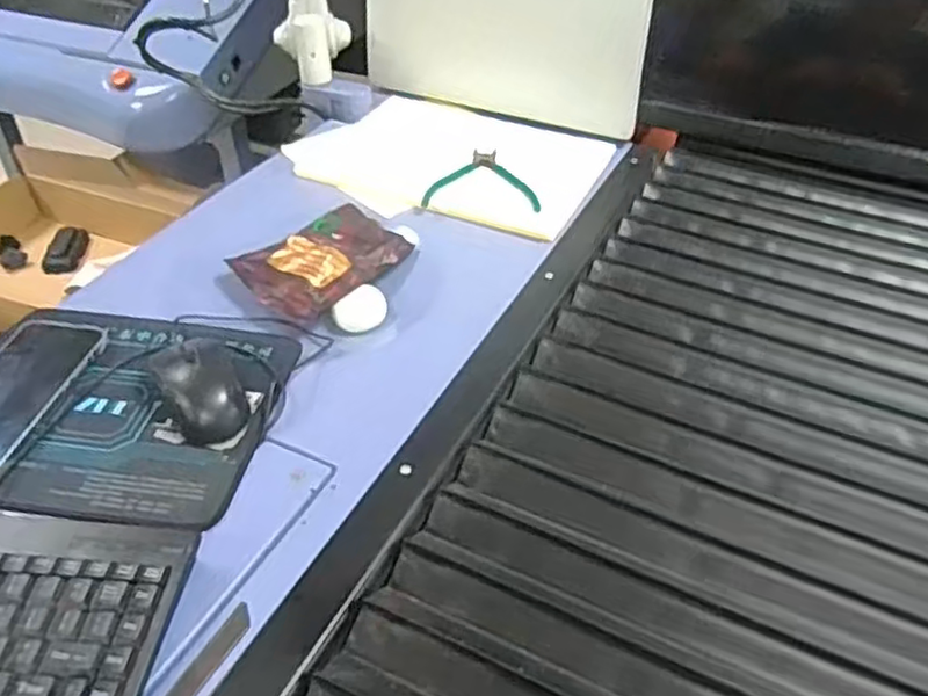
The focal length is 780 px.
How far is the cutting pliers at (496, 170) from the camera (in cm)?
87.9
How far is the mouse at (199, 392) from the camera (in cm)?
59.1
